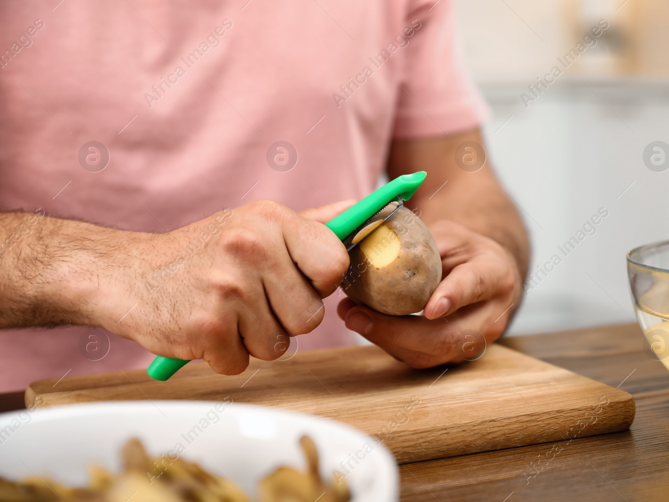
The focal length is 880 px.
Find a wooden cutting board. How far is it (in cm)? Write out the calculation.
Pixel: (391, 398)
Edge pixels: (35, 385), (631, 411)
Span in the image = √((631 - 35)² + (411 - 385)²) = 597 px
Real span ≈ 31.9 cm
Distance = focal length · real span / span in the image = 880 · 31.9 / 597 = 47.0 cm
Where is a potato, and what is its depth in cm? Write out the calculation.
Pixel: (394, 266)
Edge pixels: (370, 306), (422, 222)
Span in the image = √((422 - 370)² + (306 - 222)²) = 99 px
Real span ≈ 5.3 cm
Distance = focal length · real span / span in the image = 880 · 5.3 / 99 = 47.1 cm
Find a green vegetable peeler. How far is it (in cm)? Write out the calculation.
Pixel: (345, 232)
Edge pixels: (150, 376), (424, 171)
Span in the image = √((424 - 150)² + (376 - 171)²) = 342 px
Real span ≈ 18.1 cm
Distance = focal length · real span / span in the image = 880 · 18.1 / 342 = 46.6 cm
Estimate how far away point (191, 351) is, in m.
0.446
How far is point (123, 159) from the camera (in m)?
0.635
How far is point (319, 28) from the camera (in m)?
0.695
